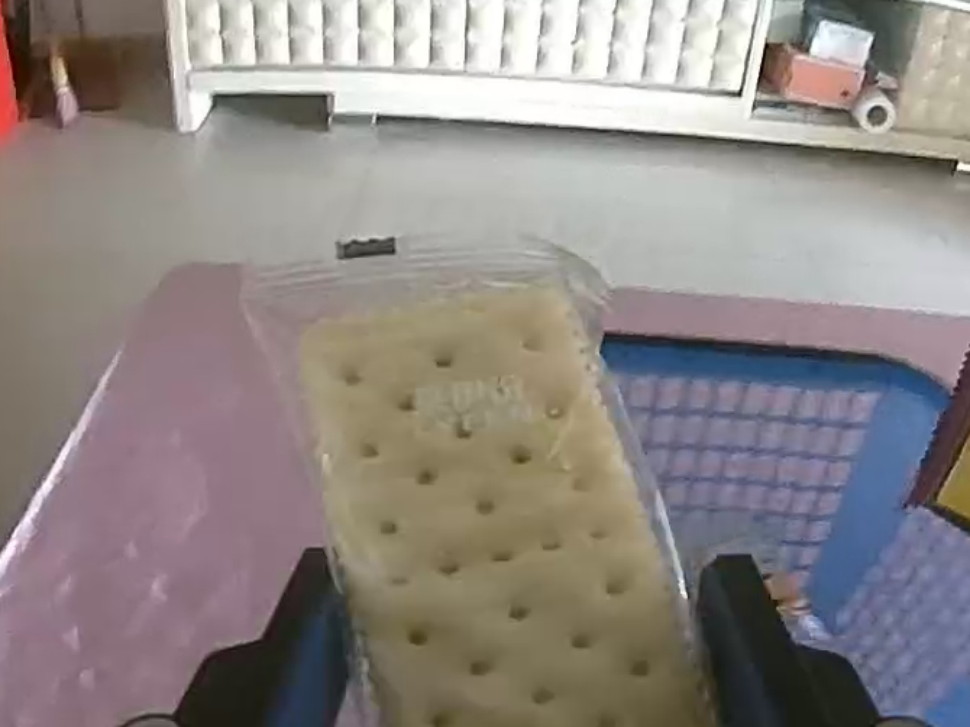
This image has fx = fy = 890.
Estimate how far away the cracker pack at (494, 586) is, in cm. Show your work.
Actual span ≈ 4.0 cm
Opposite edges: (352, 623), (672, 541)
Apparent span = sqrt((672 - 352)^2 + (623 - 541)^2) = 330 px
Depth = focal length * actual span / apparent span = 890 * 4.0 / 330 = 10.8 cm
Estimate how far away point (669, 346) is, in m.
0.32
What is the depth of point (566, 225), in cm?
143.8
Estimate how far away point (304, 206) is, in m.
1.44
